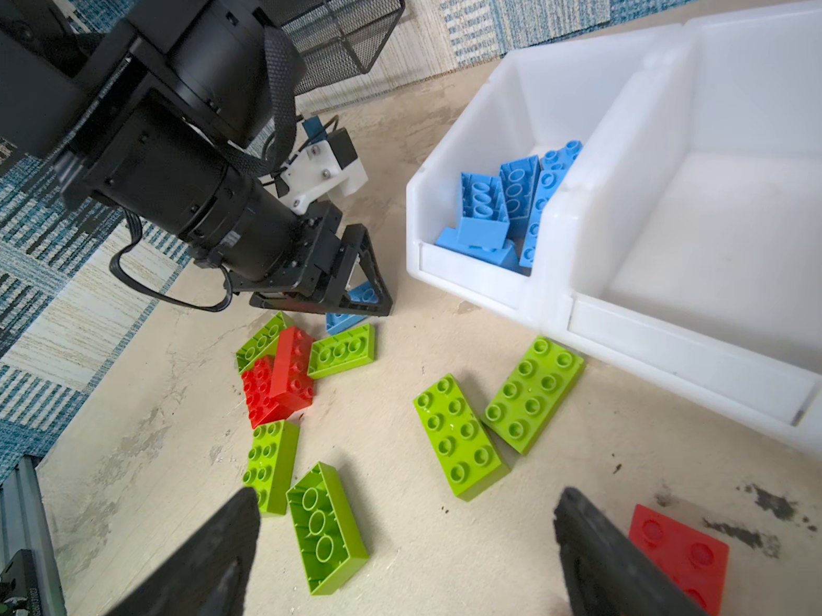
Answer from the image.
the blue lego at x=503, y=258 lateral position vs fingertips (meters) ... 0.067 right
the green lego at x=475, y=467 lateral position vs fingertips (meters) ... 0.039 right
the blue studded rectangular brick at x=482, y=230 lateral position vs fingertips (meters) ... 0.051 right
the red lego at x=290, y=380 lateral position vs fingertips (meters) ... 0.095 left
